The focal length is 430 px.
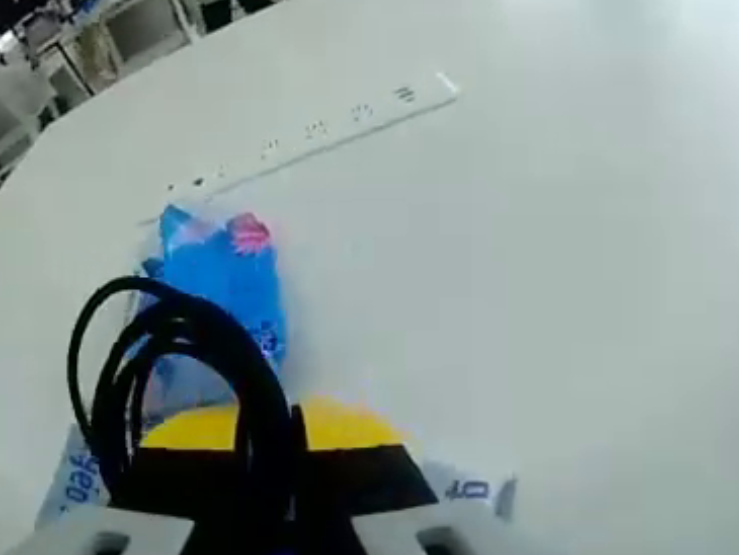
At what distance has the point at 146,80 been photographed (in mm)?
650

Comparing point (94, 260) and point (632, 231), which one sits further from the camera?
point (94, 260)

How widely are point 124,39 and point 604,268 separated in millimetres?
2209

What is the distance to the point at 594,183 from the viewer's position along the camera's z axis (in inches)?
8.98

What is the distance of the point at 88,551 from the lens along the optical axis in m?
0.05

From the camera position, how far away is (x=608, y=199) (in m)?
0.22

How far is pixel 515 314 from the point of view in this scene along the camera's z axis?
0.645 ft

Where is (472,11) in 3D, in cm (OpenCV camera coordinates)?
(13.9, -30.2, 42.6)

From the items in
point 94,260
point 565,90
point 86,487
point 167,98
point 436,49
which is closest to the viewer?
point 86,487

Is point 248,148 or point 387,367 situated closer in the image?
point 387,367

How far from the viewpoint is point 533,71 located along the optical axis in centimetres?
31.4

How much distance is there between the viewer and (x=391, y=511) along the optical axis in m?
0.07

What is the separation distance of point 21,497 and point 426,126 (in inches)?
15.32

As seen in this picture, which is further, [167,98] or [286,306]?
[167,98]

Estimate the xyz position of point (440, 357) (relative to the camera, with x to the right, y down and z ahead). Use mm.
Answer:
(34, 37, 195)

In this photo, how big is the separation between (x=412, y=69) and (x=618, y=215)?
248mm

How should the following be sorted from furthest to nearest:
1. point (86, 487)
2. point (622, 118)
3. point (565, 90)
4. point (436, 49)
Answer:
point (436, 49)
point (565, 90)
point (622, 118)
point (86, 487)

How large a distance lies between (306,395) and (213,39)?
2.429 feet

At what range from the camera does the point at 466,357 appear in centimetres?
19.1

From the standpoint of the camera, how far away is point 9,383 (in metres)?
0.25

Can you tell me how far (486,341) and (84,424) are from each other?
0.687ft

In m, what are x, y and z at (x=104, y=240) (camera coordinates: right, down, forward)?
(-0.242, -0.030, 0.338)

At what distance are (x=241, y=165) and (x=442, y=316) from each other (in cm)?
23.1
